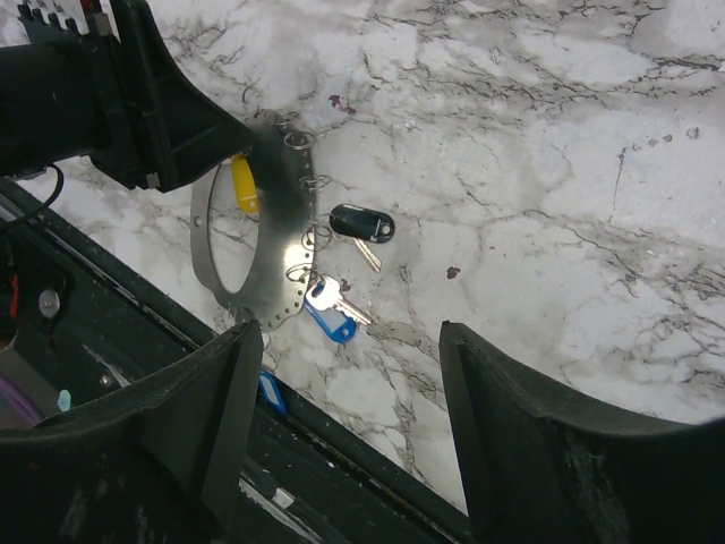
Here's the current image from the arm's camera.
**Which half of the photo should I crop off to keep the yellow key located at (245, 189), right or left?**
right

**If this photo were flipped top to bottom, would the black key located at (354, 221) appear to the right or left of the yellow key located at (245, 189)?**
right

